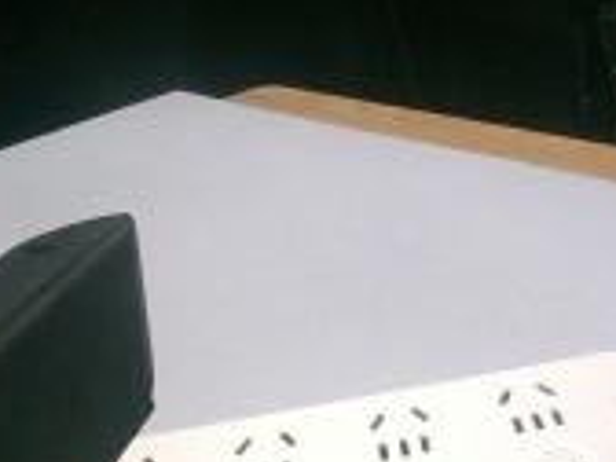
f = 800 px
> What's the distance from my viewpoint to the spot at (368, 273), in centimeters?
That's 41.2 centimeters.
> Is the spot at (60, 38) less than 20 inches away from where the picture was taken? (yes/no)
No.
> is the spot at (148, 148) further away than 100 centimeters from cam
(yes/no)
No.
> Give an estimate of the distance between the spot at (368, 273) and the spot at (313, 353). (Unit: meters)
approx 0.071 meters
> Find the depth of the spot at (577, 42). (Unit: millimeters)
I'd estimate 1710 millimeters.
